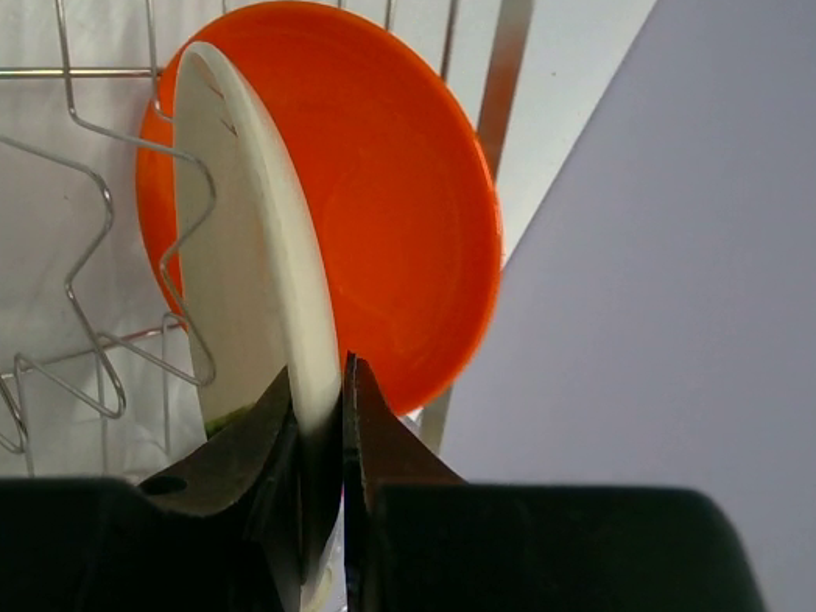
Operator: Does the dish rack at pixel (7, 49) lie on the left-hand or right-hand side of the gripper?
Robot: Left
Operator: What is the projected distance from the fingertips to the orange plate at pixel (377, 134) along the approach direction?
Robot: 78 mm
Operator: After going 200 mm forward, am I still short of the dish rack at pixel (7, 49)? Write 1 for yes and 0 for no.
Robot: 0
Operator: Is the orange plate at pixel (377, 134) further left than the gripper is? Write 1 for yes and 0 for no.
Robot: 0
